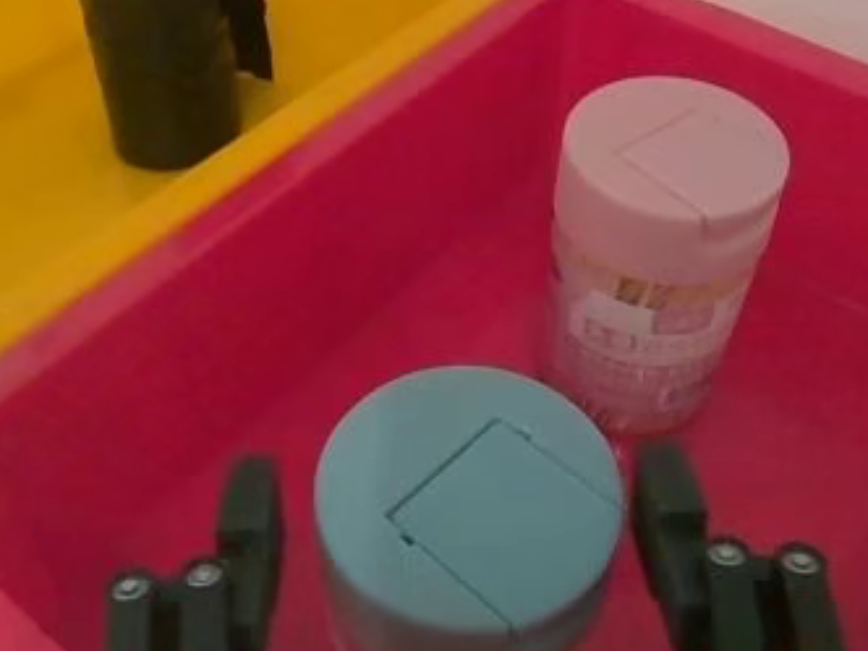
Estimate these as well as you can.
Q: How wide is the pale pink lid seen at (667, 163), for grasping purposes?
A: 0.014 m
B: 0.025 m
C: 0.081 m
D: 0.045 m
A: D
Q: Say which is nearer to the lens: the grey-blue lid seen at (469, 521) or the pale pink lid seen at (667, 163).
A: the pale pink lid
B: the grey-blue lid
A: B
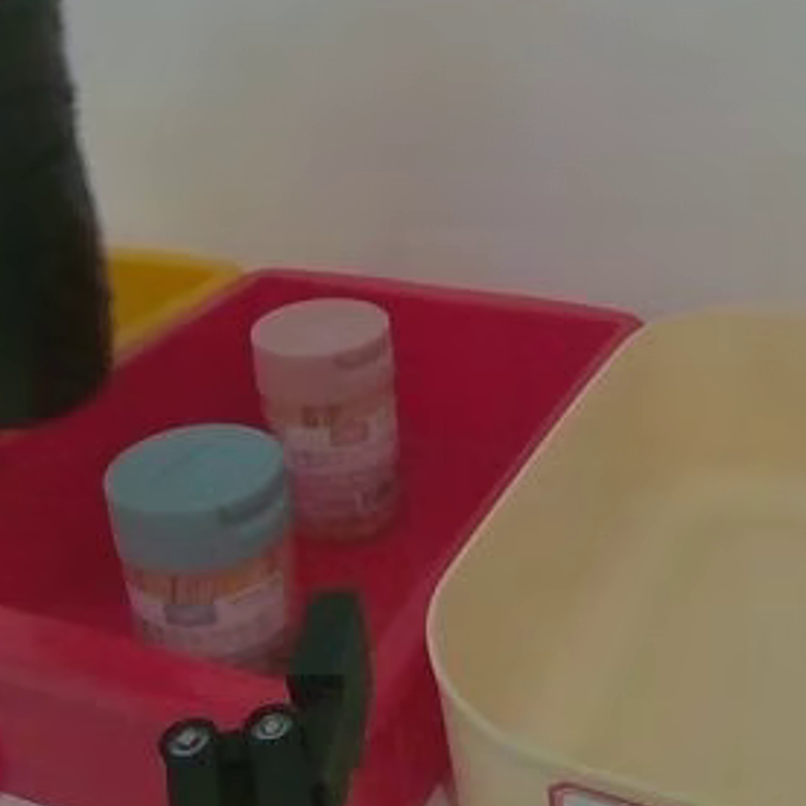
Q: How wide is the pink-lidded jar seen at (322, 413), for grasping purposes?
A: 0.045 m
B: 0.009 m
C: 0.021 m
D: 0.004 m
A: A
